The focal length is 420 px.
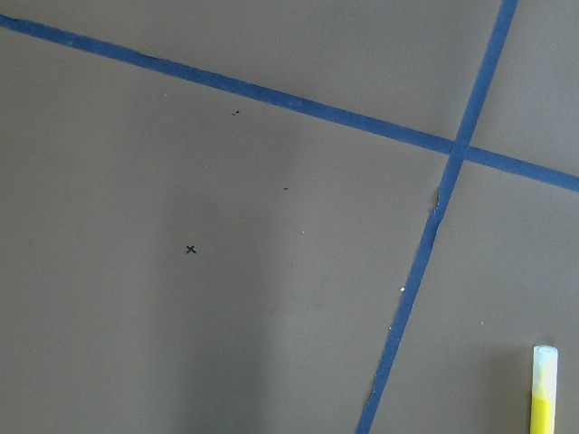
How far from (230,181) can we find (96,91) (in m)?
0.116

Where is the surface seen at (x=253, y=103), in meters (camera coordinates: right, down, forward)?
(-0.026, -0.080, 0.297)

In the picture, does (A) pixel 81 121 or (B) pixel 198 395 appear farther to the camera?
(B) pixel 198 395

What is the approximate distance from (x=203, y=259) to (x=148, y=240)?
4.3 centimetres

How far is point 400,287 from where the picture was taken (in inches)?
12.14

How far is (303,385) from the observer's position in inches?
12.68

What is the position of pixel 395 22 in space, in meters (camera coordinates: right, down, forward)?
(0.072, -0.132, 0.285)

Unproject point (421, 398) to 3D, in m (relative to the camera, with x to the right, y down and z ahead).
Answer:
(0.099, 0.139, 0.318)

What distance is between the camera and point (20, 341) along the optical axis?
0.329 meters

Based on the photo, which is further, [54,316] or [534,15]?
[54,316]

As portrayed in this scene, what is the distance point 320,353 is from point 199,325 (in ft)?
0.312

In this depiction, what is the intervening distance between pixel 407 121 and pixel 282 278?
0.144 m

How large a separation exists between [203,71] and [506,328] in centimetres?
28.9

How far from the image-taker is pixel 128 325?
1.061 ft

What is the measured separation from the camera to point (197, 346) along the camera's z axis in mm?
323

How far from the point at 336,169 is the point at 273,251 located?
76 mm

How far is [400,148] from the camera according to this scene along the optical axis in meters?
0.296

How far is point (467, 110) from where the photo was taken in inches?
11.42

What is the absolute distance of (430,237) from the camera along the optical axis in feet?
0.993

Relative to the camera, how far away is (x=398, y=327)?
0.312 m

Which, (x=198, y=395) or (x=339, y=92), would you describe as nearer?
(x=339, y=92)
